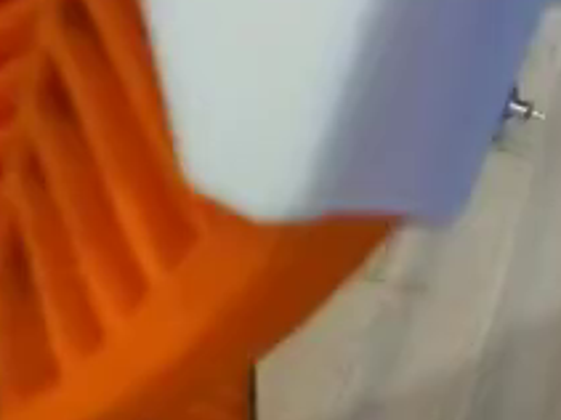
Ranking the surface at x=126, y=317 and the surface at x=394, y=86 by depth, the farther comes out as the surface at x=126, y=317.
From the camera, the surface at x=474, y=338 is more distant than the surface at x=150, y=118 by 33 cm.
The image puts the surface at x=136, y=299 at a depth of 11 cm.
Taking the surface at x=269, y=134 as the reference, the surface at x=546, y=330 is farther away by 36 cm.
